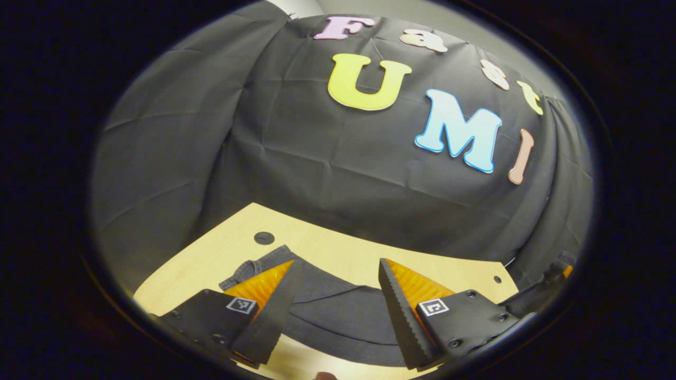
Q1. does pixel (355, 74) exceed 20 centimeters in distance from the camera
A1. Yep.

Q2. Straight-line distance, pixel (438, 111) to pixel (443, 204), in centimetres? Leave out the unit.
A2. 42.3

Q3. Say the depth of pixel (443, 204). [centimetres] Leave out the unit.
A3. 59.7

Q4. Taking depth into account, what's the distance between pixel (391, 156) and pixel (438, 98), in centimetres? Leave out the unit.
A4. 34.5

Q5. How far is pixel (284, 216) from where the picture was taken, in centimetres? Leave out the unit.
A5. 57.8

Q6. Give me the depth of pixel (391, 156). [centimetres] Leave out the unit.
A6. 59.8

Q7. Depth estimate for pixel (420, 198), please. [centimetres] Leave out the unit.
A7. 61.4

